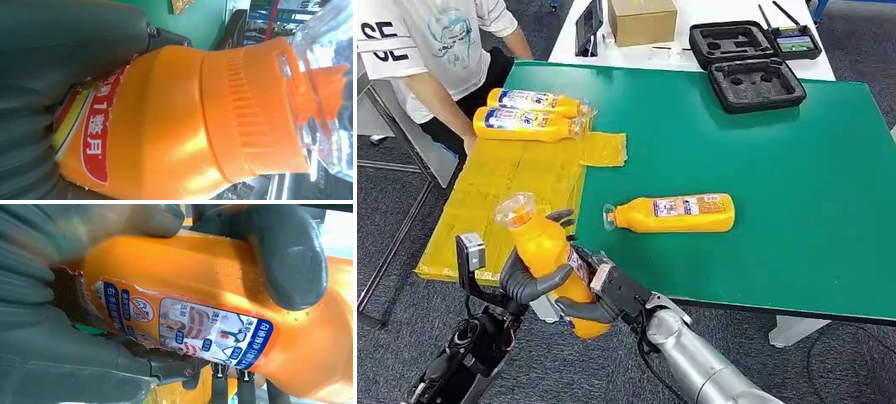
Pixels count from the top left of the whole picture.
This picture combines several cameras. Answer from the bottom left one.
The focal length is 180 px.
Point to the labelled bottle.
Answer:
(200, 300)

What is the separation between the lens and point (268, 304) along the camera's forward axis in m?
0.079

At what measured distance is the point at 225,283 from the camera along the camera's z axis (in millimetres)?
79

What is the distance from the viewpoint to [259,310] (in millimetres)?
79

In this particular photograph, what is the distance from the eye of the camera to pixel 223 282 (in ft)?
0.260
